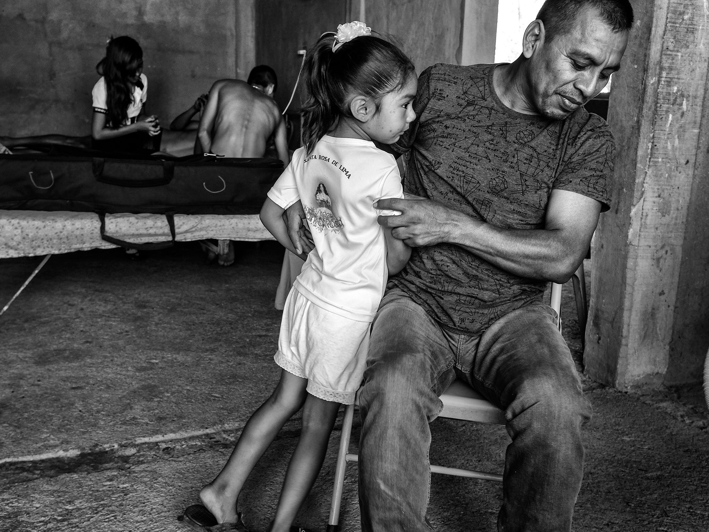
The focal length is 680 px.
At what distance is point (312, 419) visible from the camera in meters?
1.78

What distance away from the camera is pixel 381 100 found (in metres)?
1.67

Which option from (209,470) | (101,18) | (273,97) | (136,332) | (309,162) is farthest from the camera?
(101,18)

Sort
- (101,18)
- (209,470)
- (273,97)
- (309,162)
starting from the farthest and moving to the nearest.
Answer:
(101,18), (273,97), (209,470), (309,162)

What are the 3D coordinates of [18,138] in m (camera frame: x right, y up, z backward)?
(-3.31, 1.26, -6.71)

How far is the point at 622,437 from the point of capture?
2491 mm

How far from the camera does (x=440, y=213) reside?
169cm

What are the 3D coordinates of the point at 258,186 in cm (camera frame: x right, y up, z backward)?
(-58, 48, -413)

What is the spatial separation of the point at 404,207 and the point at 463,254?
0.27 meters

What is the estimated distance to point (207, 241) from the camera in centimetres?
503

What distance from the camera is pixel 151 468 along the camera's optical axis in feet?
7.34

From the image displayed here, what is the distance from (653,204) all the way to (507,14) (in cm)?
451

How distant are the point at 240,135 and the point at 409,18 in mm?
1459

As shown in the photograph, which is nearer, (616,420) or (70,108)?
(616,420)

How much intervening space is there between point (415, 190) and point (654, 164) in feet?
3.82

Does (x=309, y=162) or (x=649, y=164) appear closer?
(x=309, y=162)

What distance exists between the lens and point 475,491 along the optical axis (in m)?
2.16

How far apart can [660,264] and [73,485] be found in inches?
90.1

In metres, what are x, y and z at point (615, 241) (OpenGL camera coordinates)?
(1.06, 0.10, -2.74)

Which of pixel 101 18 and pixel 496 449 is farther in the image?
pixel 101 18

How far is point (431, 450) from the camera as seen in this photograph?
240cm

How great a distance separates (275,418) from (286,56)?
6453 millimetres

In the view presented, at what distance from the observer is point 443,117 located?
191 cm
